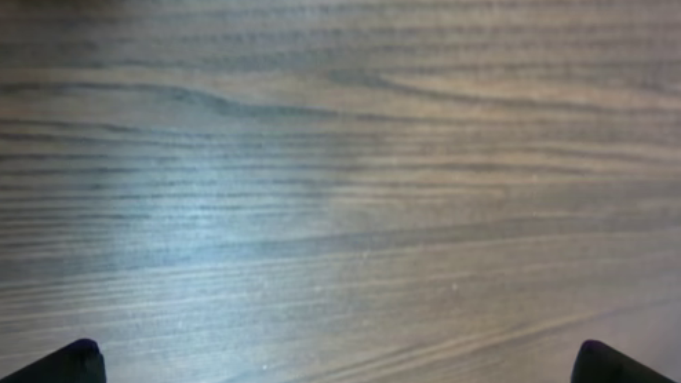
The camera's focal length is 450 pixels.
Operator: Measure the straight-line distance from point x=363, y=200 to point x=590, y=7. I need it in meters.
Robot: approximately 0.113 meters
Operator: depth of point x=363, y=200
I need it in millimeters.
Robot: approximately 191 millimeters
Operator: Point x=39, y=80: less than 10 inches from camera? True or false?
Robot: true
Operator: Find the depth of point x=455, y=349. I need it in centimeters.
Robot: approximately 28.4 centimeters
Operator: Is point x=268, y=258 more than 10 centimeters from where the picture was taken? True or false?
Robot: true
